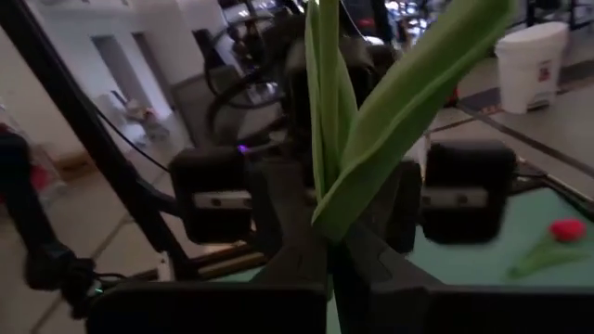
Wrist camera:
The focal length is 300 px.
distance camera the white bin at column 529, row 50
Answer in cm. 226.2 cm
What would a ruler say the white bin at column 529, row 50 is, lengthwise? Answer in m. 0.628 m
